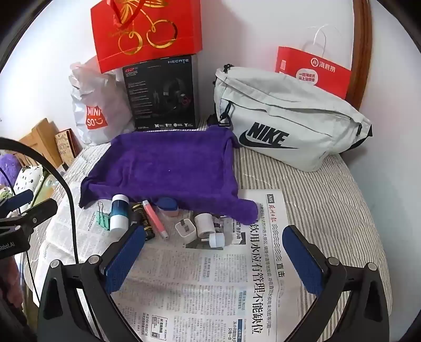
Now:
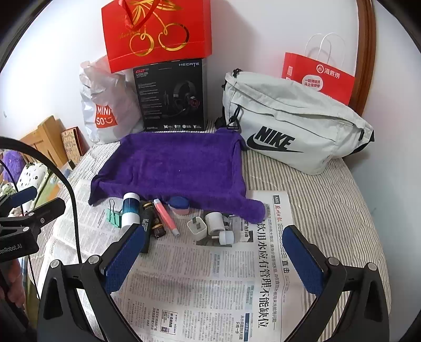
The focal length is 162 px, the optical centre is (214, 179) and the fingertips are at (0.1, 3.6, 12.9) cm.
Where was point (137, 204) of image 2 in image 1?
[126, 206]
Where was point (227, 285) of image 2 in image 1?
[218, 290]
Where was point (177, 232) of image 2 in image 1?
[166, 235]
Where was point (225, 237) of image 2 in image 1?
[216, 239]
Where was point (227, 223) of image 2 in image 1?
[218, 224]
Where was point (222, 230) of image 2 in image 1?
[212, 233]
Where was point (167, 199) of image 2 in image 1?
[155, 200]
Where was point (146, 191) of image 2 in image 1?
[135, 192]
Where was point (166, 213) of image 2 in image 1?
[155, 215]
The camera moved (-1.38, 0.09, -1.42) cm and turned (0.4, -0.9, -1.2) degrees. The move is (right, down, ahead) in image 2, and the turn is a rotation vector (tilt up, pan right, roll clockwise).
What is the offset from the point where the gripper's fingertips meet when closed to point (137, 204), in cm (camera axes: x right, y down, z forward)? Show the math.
Match in image 1: (126, 206)
Lens distortion: too large to triangulate
Depth by eye: about 28.1 cm
Right of the camera: about -14.5 cm
Down from the camera: about 4.8 cm
From the fingertips = (right, down, depth) - fingertips = (-14.5, 4.8, 28.1) - (0.1, 3.6, 12.9) = (-14.6, 1.2, 15.2) cm
Would the fingertips close on that exact spot? no
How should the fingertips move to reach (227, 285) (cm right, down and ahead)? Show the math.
Match in image 1: (218, 290)
Lens distortion: too large to triangulate
Depth by eye: about 19.3 cm
Right of the camera: about 1.9 cm
Down from the camera: about 15.0 cm
From the fingertips = (right, down, depth) - fingertips = (1.9, 15.0, 19.3) - (0.1, 3.6, 12.9) = (1.8, 11.4, 6.4) cm
Would the fingertips close on that exact spot? no
